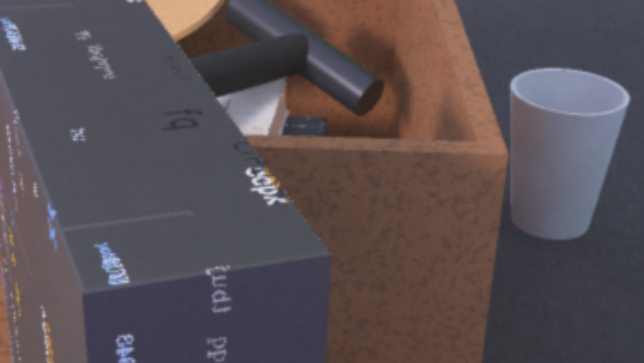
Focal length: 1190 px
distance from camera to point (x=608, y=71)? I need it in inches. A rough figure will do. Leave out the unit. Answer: 46
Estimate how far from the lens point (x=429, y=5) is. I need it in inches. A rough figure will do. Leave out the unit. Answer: 27
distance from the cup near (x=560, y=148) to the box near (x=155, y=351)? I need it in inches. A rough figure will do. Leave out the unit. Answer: 23
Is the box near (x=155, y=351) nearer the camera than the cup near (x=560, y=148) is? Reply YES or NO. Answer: YES
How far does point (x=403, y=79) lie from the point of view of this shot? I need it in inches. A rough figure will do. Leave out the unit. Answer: 32
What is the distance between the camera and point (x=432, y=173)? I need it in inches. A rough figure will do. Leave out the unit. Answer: 19
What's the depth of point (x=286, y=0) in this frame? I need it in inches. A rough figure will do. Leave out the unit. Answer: 34
